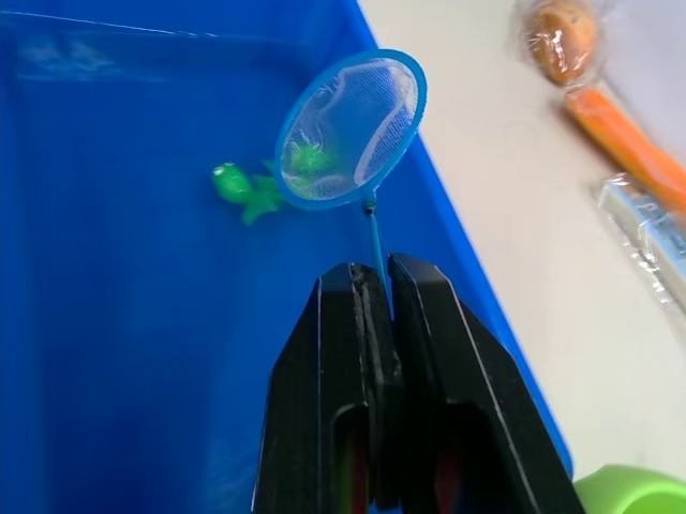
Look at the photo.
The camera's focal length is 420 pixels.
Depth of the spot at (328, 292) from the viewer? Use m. 0.073 m
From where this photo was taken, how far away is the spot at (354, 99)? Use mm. 170 mm
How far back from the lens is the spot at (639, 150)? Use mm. 436 mm
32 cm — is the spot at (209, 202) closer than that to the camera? Yes
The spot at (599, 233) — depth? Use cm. 36.3 cm
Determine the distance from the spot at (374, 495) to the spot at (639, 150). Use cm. 50.5 cm
